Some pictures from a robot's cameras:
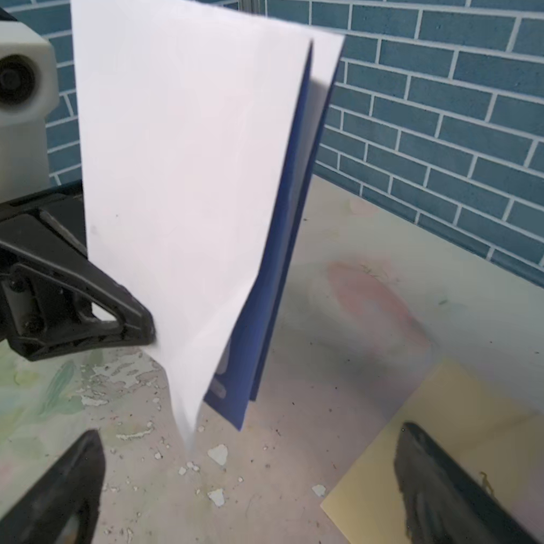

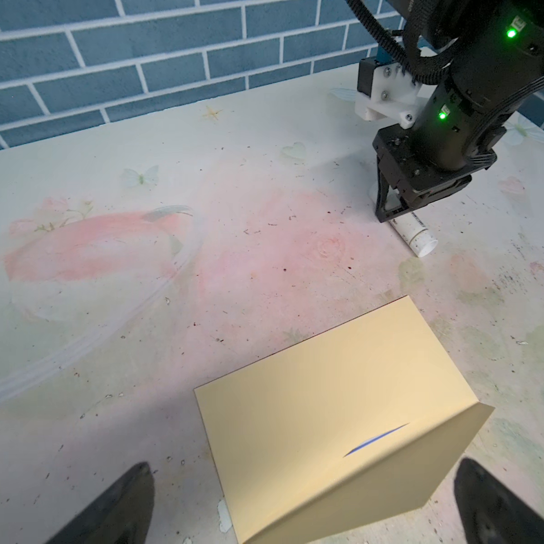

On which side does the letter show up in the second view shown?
right
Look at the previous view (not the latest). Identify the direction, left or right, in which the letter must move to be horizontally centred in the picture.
right
